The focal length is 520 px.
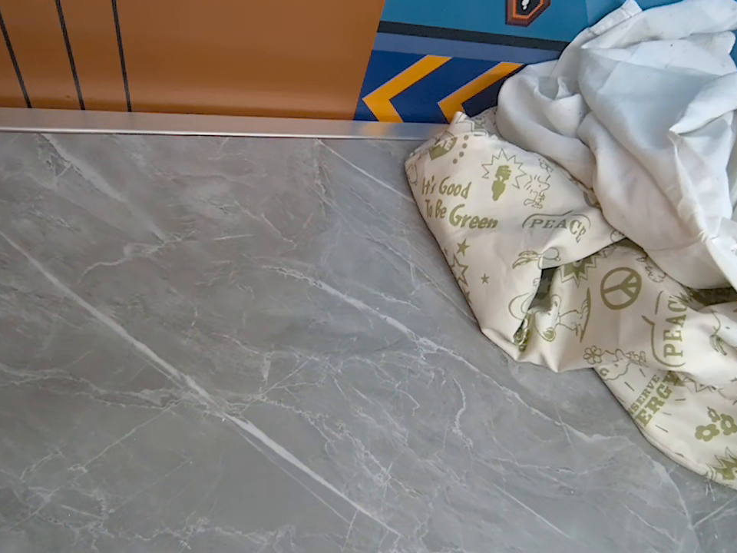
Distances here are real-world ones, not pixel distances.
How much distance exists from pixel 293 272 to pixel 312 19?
0.643ft

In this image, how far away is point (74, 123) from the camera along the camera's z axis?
424mm

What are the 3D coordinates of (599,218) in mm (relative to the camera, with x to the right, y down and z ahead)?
(176, -39, 390)

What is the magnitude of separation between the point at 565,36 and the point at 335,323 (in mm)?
362

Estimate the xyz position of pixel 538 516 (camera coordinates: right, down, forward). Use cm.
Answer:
(12.1, 16.1, 34.7)

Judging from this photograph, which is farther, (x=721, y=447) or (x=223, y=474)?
(x=721, y=447)

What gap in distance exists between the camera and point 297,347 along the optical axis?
369 mm

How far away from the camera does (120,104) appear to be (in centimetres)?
46.2

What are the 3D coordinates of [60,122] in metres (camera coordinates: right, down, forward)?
(-0.235, -0.107, 0.420)

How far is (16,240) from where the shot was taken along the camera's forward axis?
35.8 cm

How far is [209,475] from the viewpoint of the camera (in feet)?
1.01

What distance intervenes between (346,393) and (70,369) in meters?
0.17

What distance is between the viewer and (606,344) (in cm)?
36.5

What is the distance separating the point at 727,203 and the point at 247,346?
13.42 inches

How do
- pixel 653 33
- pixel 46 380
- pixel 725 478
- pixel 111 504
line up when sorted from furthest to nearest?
pixel 653 33 > pixel 725 478 > pixel 46 380 > pixel 111 504

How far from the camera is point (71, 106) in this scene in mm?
452

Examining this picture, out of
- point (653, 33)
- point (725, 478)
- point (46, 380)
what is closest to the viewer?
point (46, 380)

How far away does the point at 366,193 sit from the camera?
463mm

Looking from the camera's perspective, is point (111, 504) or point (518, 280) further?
point (518, 280)

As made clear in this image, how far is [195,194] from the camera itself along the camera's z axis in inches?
16.33

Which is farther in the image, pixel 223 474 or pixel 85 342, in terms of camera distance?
pixel 85 342

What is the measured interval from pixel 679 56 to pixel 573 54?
9.9 centimetres

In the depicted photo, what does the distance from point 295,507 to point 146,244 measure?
204 millimetres
